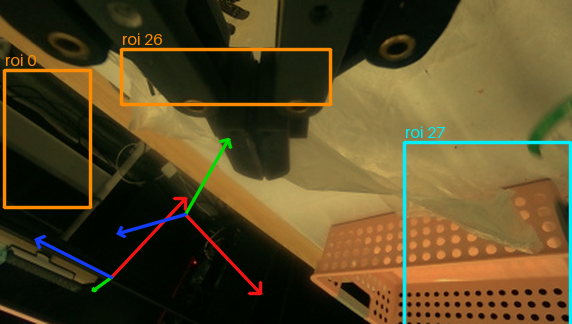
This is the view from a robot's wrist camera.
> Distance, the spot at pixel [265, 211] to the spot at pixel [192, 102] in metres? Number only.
0.449
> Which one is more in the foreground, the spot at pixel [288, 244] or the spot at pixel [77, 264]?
spot at pixel [288, 244]
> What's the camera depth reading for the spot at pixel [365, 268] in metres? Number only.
0.348
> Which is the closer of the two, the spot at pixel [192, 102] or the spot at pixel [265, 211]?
spot at pixel [192, 102]
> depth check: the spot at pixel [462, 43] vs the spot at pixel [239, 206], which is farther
spot at pixel [239, 206]
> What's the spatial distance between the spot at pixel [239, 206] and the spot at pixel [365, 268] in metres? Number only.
0.251
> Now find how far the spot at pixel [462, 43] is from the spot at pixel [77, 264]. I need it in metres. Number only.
1.042
